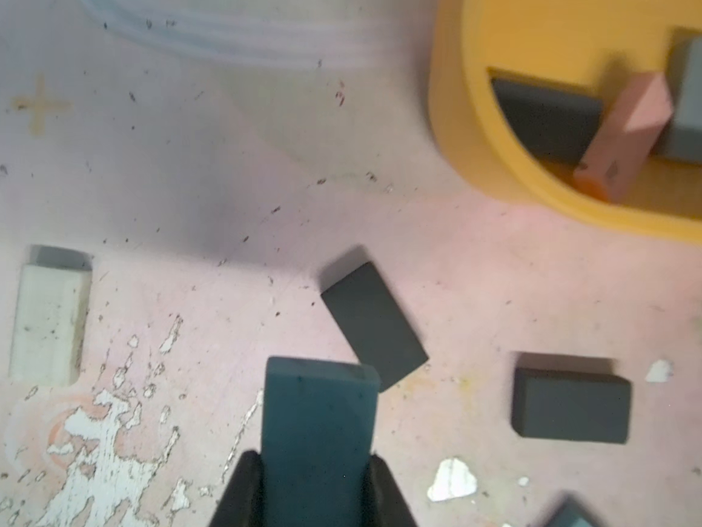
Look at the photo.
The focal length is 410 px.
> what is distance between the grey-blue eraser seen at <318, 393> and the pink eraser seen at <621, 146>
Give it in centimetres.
14.7
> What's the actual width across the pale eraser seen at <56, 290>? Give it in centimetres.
2.7
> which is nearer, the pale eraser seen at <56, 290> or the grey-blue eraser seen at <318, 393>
grey-blue eraser
